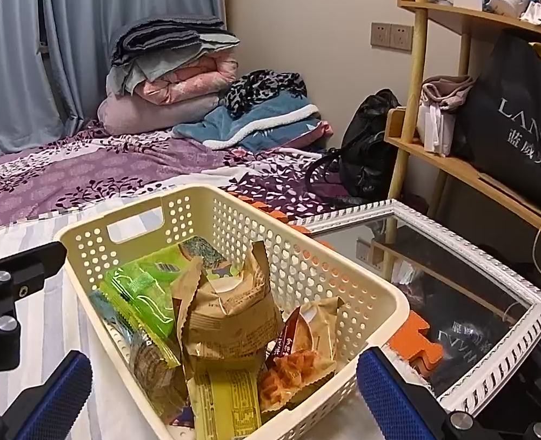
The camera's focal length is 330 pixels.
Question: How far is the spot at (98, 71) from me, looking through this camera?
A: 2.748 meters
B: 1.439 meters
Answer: B

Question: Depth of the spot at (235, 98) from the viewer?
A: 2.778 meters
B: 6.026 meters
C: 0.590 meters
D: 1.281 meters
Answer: D

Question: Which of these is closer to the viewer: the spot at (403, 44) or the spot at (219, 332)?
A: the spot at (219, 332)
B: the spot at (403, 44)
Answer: A

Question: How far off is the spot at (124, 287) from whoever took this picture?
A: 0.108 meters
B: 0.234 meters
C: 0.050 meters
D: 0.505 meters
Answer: B

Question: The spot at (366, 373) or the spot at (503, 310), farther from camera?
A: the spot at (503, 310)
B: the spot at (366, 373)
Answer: A

